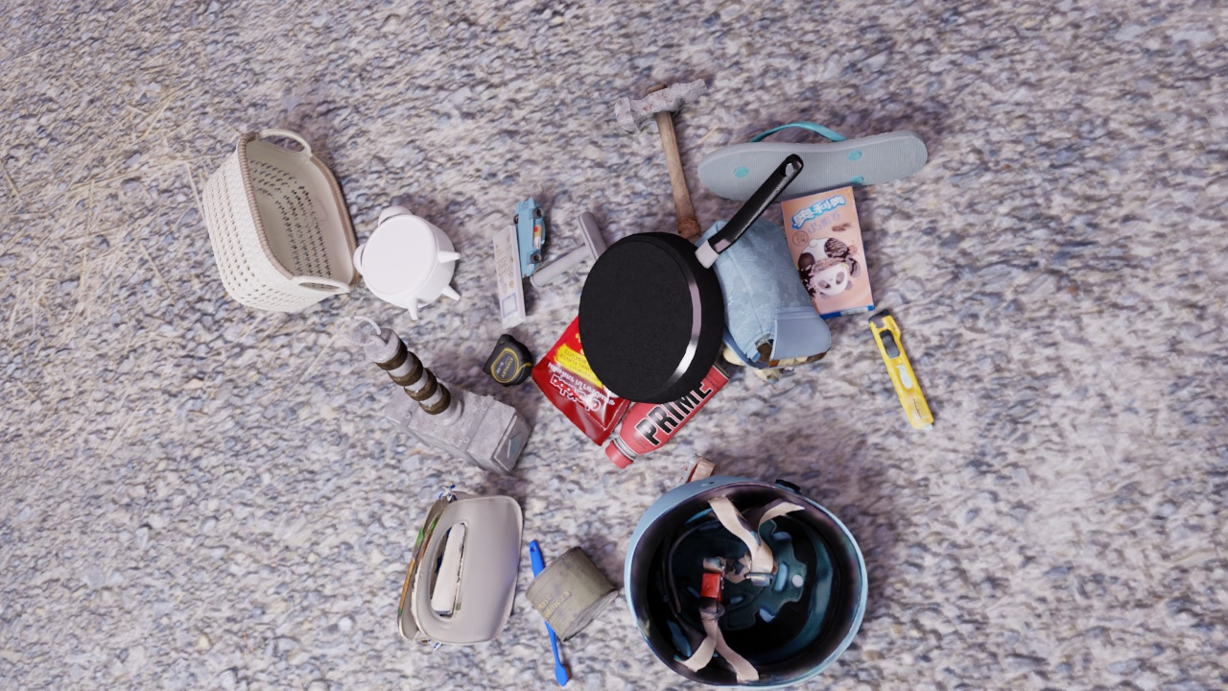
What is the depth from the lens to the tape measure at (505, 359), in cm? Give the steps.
Edge pixels: (522, 343), (499, 383)
True span across the line of sight ~ 6.2 cm
Apparent span = sqrt((522 - 499)**2 + (383 - 343)**2) = 46 px
Focal length ~ 880 px
Distance from the camera = focal length * true span / apparent span = 880 * 6.2 / 46 = 118.6 cm
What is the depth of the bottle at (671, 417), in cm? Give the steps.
Edge pixels: (605, 449), (728, 380)
True span across the line of sight ~ 17.5 cm
Apparent span = sqrt((728 - 605)**2 + (449 - 380)**2) = 141 px
Distance from the camera = focal length * true span / apparent span = 880 * 17.5 / 141 = 109.2 cm
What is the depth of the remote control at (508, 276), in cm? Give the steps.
Edge pixels: (504, 228), (514, 327)
True span across the line of sight ~ 13.5 cm
Apparent span = sqrt((514 - 504)**2 + (327 - 228)**2) = 100 px
Distance from the camera = focal length * true span / apparent span = 880 * 13.5 / 100 = 118.8 cm
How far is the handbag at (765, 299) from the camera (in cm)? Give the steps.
Edge pixels: (751, 225), (814, 361)
True span across the line of sight ~ 17.4 cm
Apparent span = sqrt((814 - 751)**2 + (361 - 225)**2) = 150 px
Distance from the camera = focal length * true span / apparent span = 880 * 17.4 / 150 = 102.1 cm
